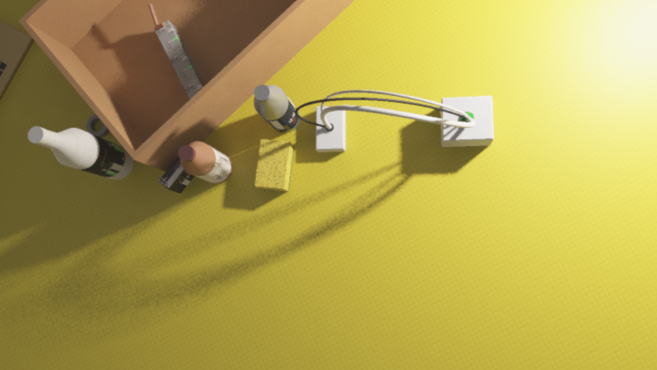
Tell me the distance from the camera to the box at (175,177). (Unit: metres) 1.27 m
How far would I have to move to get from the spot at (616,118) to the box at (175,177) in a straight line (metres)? 0.90 m
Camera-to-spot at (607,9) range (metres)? 1.26 m
